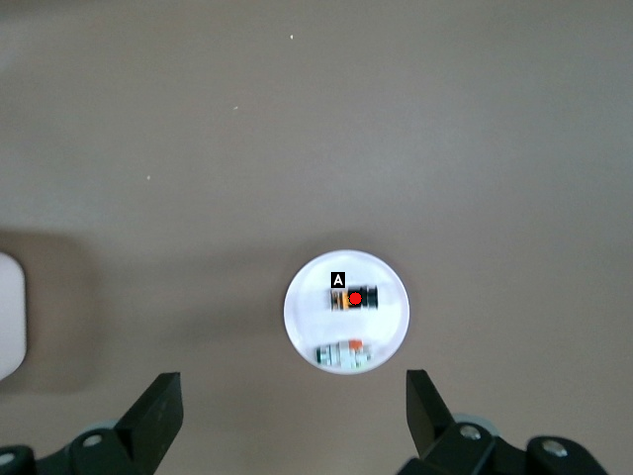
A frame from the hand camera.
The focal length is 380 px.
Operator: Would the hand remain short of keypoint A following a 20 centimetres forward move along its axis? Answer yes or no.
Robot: Yes.
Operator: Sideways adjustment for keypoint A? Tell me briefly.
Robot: From here, 6.7 centimetres to the right.
